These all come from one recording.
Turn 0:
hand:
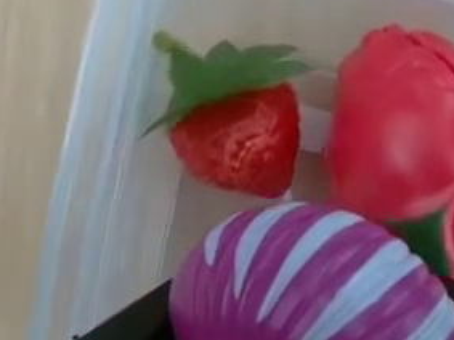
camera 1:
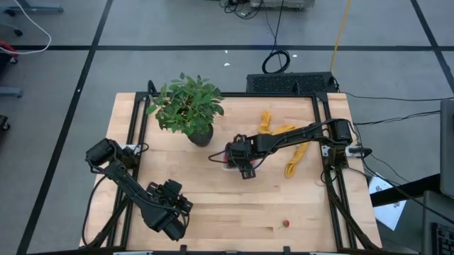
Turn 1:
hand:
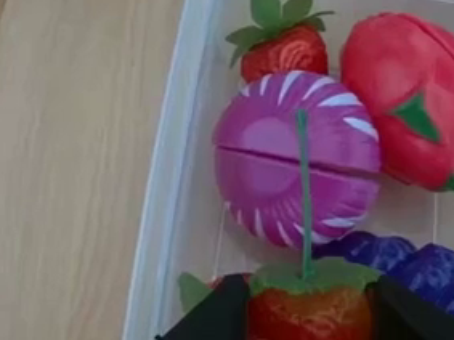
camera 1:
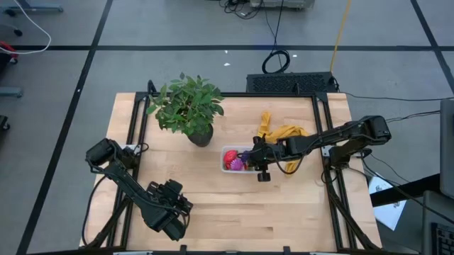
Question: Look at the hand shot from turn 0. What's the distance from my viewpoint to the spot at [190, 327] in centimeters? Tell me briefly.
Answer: 7.7 cm from the camera.

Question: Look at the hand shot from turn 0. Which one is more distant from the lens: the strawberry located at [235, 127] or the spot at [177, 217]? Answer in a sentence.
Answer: The more distant is the spot at [177, 217].

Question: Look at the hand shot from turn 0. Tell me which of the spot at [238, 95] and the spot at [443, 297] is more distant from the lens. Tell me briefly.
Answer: Farther: the spot at [238, 95]

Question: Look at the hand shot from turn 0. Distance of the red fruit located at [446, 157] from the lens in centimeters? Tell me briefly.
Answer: Around 10.2 cm.

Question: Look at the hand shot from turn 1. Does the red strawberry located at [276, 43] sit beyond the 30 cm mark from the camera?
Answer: no

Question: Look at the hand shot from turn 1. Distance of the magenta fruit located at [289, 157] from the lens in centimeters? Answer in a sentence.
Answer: It's about 15.0 cm away.

